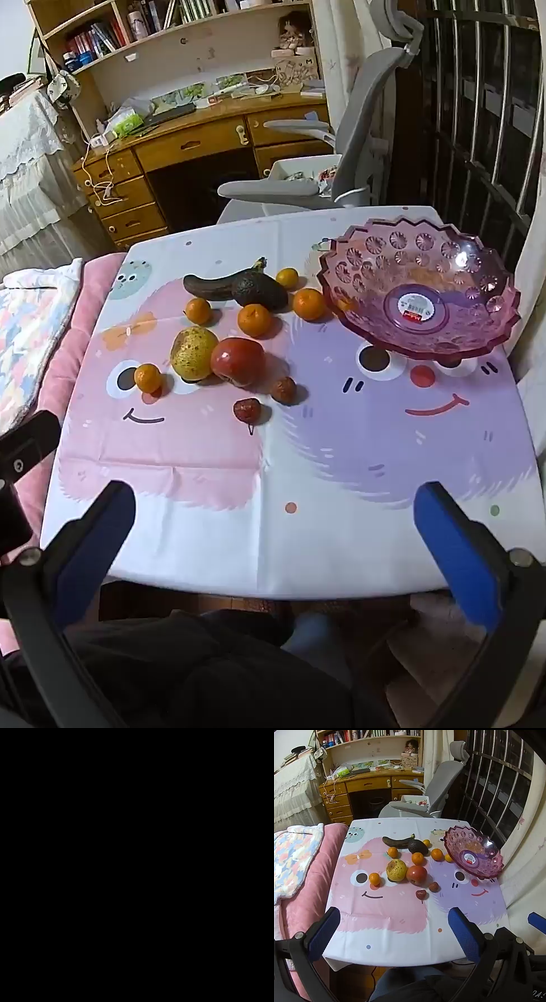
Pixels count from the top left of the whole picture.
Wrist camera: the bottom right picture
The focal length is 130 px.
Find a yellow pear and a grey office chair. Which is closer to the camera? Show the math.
Yellow pear: at (396, 869), depth ≈ 39.8 cm
Grey office chair: at (439, 786), depth ≈ 68.6 cm
Comparison: 39.8 < 68.6
Closer to the camera: yellow pear
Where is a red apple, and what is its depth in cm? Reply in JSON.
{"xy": [416, 875], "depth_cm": 38.1}
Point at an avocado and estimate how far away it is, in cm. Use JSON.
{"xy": [417, 847], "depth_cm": 46.4}
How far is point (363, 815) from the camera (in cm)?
172.3
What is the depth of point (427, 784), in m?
0.98
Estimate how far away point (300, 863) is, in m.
0.66
